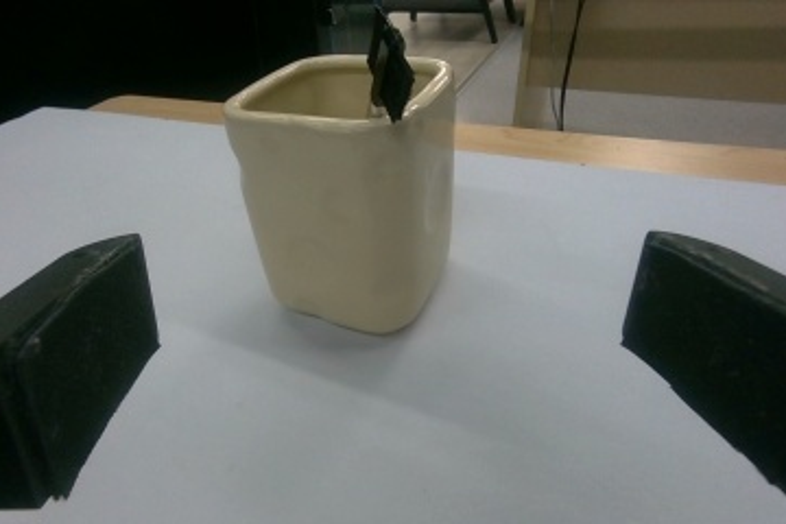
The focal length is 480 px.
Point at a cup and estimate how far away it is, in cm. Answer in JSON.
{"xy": [352, 208], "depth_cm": 18.3}
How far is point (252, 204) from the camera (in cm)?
20.7
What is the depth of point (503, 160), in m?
0.360
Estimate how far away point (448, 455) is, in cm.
18.1
